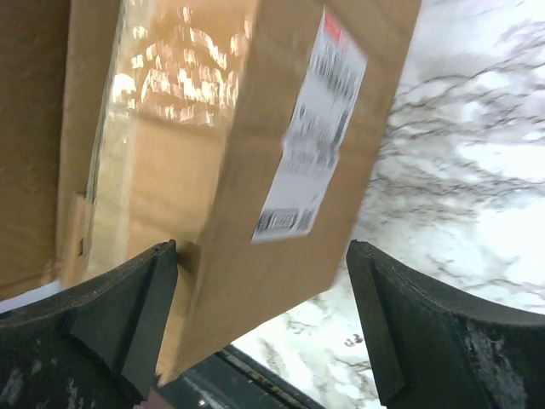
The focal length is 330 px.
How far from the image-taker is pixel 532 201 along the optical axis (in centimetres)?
24.4

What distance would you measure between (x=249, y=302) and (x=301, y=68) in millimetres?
137

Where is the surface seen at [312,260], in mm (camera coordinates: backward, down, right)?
(-266, 42, 30)

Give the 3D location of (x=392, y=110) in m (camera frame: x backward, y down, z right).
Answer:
(-0.289, -0.084, 0.102)

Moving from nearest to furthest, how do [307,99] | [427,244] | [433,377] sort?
1. [433,377]
2. [307,99]
3. [427,244]

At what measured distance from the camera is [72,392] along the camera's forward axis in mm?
78

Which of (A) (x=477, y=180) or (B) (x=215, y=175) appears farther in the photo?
(A) (x=477, y=180)

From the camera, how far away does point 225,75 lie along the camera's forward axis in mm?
131

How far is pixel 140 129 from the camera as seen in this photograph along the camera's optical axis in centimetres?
15.4

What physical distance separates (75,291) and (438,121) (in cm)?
28.2

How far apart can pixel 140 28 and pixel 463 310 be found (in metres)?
0.161

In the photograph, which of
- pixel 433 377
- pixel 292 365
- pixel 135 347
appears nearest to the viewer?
pixel 433 377

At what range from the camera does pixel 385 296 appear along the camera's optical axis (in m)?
0.104

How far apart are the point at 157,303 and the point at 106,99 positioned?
0.327 feet

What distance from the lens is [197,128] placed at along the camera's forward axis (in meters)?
0.142

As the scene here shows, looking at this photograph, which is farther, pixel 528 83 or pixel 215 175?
pixel 528 83

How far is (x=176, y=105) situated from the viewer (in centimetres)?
14.4

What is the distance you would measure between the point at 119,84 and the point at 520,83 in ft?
0.889

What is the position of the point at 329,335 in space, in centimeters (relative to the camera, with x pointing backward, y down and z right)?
(-34.7, 13.4, 5.7)

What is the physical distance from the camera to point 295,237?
0.222m

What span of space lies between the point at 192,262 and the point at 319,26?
4.91 inches

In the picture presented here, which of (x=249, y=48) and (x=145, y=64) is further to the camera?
(x=145, y=64)

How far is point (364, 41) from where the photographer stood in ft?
0.651
